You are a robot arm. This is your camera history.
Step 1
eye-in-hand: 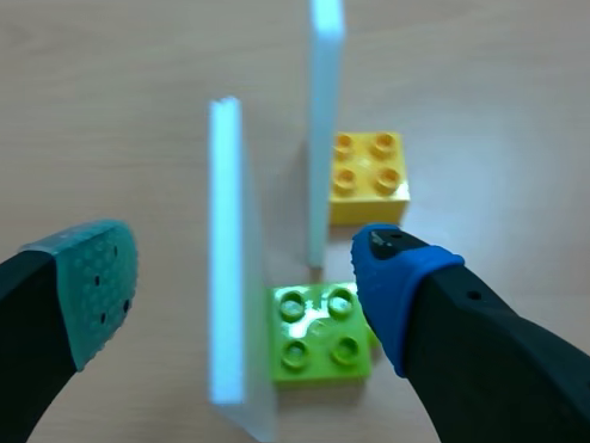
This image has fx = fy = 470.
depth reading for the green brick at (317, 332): 0.16 m
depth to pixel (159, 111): 0.23 m
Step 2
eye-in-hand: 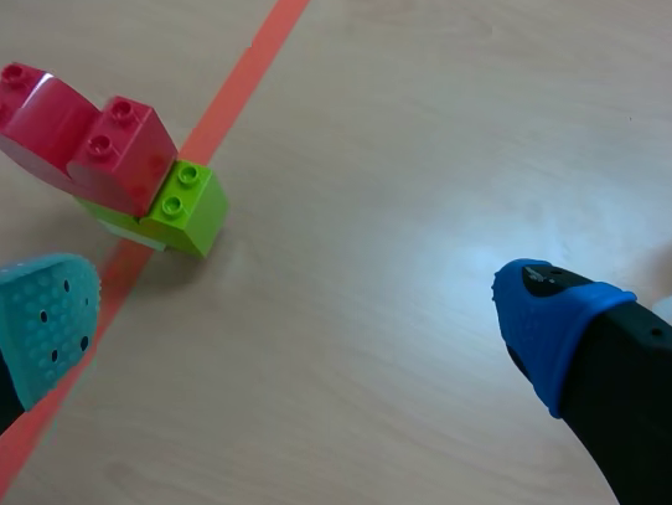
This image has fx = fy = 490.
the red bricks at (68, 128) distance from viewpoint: 0.20 m
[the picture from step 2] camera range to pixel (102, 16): 0.34 m
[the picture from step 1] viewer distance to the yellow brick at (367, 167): 0.18 m
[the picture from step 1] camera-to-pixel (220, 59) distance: 0.25 m
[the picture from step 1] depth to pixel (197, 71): 0.25 m
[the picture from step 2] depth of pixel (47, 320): 0.09 m
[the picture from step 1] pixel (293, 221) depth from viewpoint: 0.20 m
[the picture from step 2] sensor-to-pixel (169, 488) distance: 0.23 m
